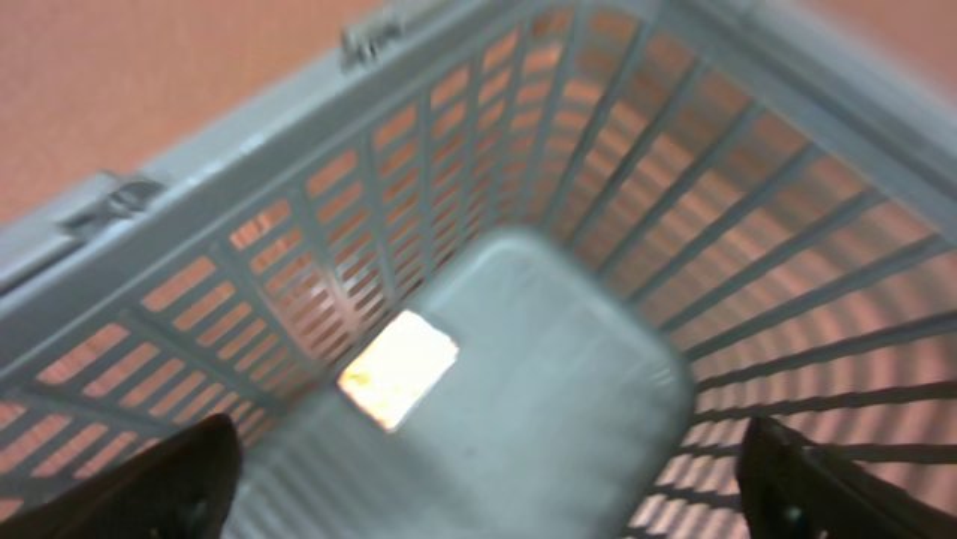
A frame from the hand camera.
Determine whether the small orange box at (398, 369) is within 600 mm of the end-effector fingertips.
yes

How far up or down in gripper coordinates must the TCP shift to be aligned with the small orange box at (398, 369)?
164 mm down

